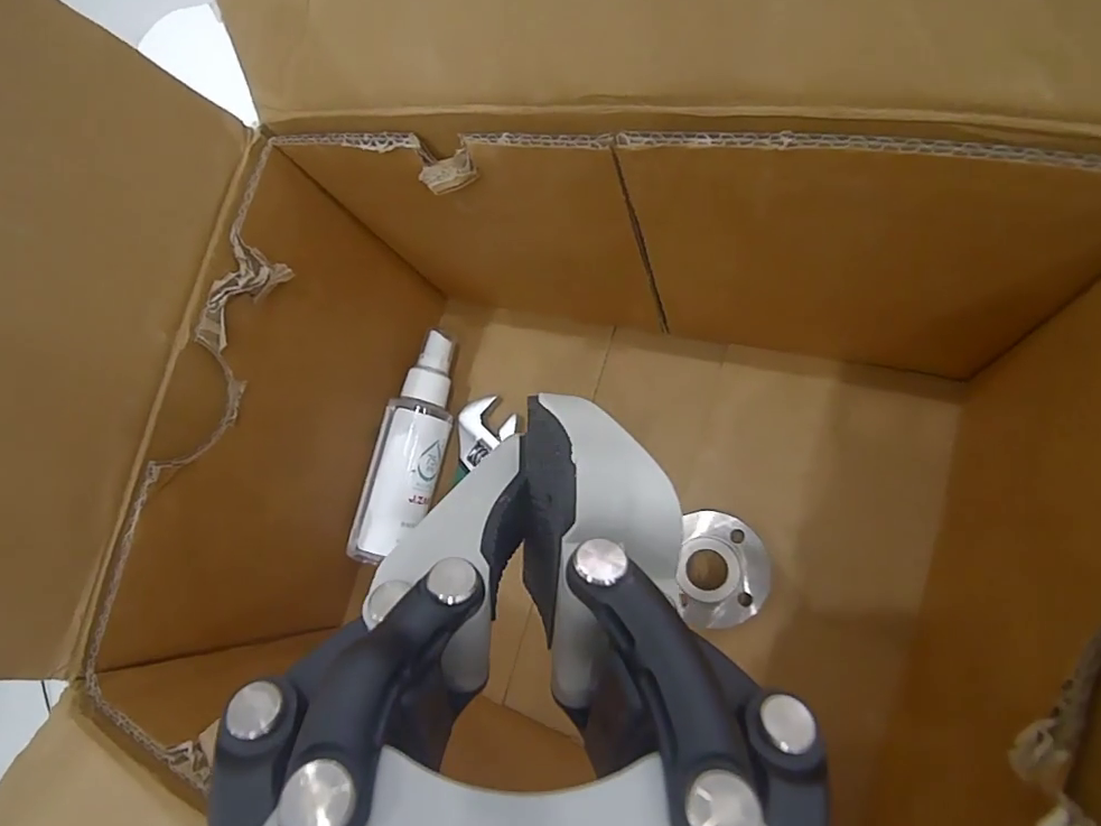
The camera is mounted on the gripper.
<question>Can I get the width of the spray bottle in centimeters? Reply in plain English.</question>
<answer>Somewhere near 3.8 centimeters.</answer>
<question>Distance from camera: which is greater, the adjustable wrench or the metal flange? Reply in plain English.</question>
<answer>The more distant is the adjustable wrench.</answer>
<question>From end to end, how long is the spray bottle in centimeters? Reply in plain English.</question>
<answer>My estimate is 13.3 centimeters.</answer>
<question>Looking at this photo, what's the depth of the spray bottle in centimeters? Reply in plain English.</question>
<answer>About 29.0 centimeters from the camera.</answer>
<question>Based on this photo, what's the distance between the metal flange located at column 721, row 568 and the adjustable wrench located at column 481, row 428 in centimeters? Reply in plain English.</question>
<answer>14.7 centimeters</answer>
